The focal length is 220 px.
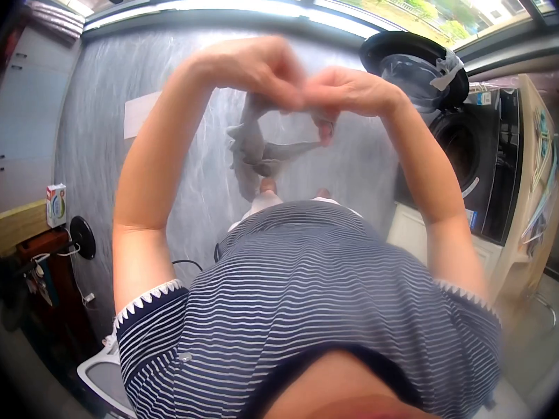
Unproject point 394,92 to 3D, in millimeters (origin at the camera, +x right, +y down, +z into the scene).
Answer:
(131, -132, 193)

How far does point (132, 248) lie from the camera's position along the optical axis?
0.20 metres

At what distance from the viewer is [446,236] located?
21.0cm

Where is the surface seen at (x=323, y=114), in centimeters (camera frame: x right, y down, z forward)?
(4.8, -10.4, 21.8)

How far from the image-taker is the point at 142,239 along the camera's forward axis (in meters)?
0.21

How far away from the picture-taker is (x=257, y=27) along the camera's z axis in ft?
3.08

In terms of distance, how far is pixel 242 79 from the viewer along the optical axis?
0.16 meters

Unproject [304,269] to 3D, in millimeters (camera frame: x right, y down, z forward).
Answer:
(24, 59, 203)

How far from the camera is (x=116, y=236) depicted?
0.20m

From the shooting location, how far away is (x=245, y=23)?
926 millimetres

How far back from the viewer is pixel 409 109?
0.20 m

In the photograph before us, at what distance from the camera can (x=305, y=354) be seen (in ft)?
0.43
